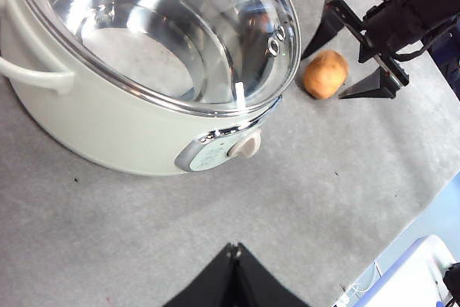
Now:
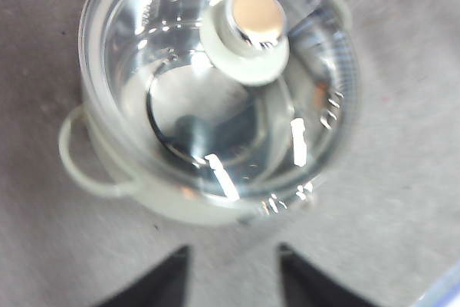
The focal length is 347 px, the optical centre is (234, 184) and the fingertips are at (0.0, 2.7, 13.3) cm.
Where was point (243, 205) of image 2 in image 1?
[187, 119]
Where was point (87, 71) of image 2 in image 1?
out of view
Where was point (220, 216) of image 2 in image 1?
[160, 148]
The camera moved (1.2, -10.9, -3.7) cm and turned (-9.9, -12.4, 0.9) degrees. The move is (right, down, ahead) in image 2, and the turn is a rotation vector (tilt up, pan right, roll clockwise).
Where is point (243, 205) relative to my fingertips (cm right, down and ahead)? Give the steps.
In image 1: (187, 119)
Lens distortion: small
With the camera's turn undone = (187, 119) rotated by (9.9, 12.4, -0.9) degrees = (261, 55)
Parallax in y = 55 - 205 = -150 px
Pixels from centre = 55 - 184 = -129 px
Depth = (focal length × move down - pixels from centre × move ahead) / parallax = (347 × (-10.9) - (-129) × (-3.7)) / (-150) = (-3782.3 - 477.3) / (-150) = -4259.6 / (-150) = 28.4 cm
Right of the camera = (x - centre x) × depth / focal length = (243 - 234) × 28.4 / 347 = 0.7 cm
Down from the camera = (y - centre y) × depth / focal length = (205 - 184) × 28.4 / 347 = 1.7 cm
Offset = (right, down, depth) - fingertips = (0.7, 1.7, 28.4) - (0.0, 2.7, 13.3) = (0.7, -1.0, 15.1) cm
Between the fingers? no
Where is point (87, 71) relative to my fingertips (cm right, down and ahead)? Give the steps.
In image 1: out of view, so can't triangulate
Depth by eye ≈ 25.9 cm
Right of the camera = (x - centre x) × depth / focal length = (87 - 234) × 25.9 / 347 = -11.0 cm
Down from the camera = (y - centre y) × depth / focal length = (71 - 184) × 25.9 / 347 = -8.4 cm
Offset = (right, down, depth) - fingertips = (-11.0, -8.4, 25.9) - (0.0, 2.7, 13.3) = (-11.0, -11.1, 12.6) cm
Between the fingers? no
